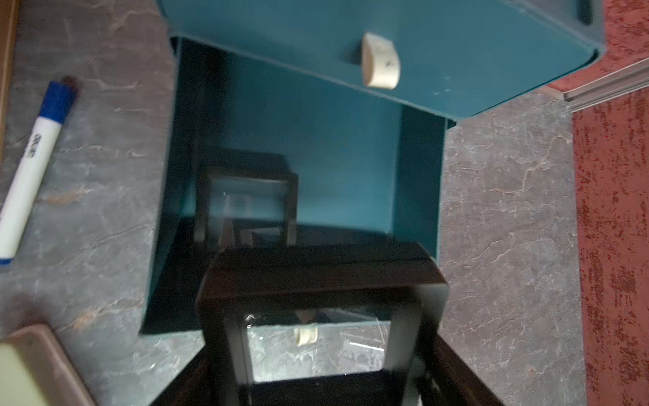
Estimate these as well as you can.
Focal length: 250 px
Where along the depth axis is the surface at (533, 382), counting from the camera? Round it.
40 cm
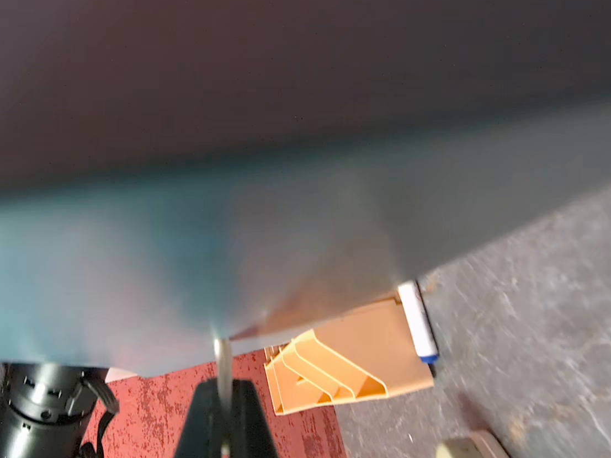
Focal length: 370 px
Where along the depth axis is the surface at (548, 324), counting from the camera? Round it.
25 cm
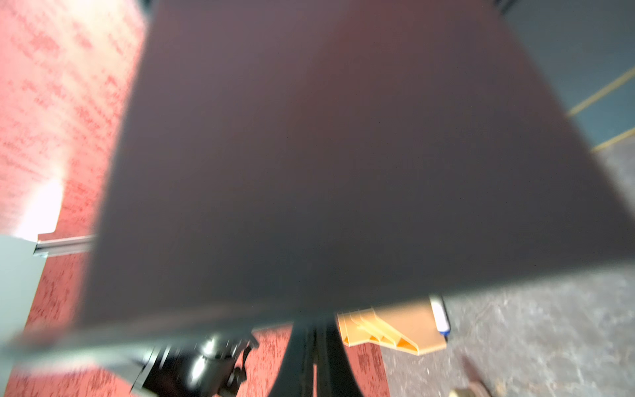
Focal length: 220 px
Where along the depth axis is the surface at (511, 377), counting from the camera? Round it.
22 cm
